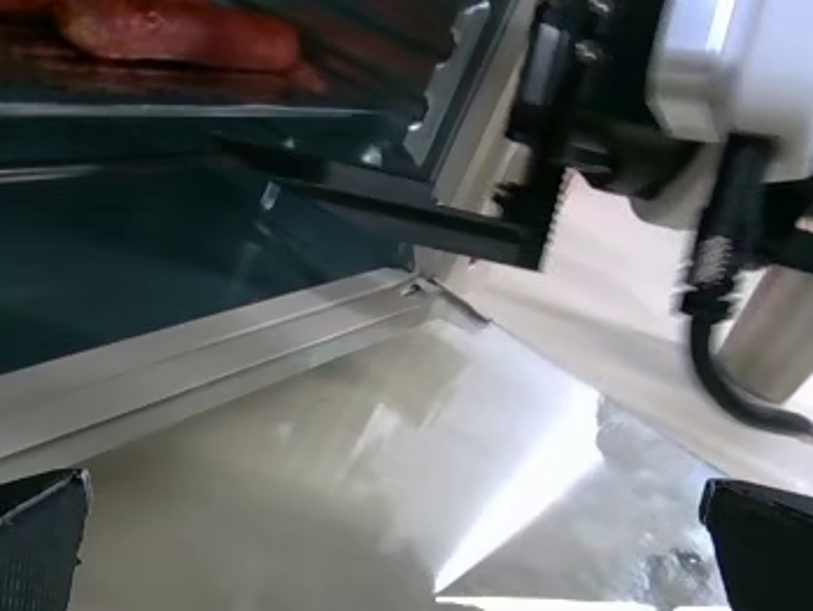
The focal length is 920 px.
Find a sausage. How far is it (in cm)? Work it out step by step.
Pixel: (112, 26)
Opposite edges: (177, 60), (182, 2)
Apparent size = √((182 - 177)² + (60 - 2)²) = 58 px
Actual size ≈ 1.9 cm
Distance from the camera = focal length · actual size / apparent size = 920 · 1.9 / 58 = 30.1 cm
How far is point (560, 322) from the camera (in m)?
0.448
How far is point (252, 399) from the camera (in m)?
0.291
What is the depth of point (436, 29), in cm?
33.7
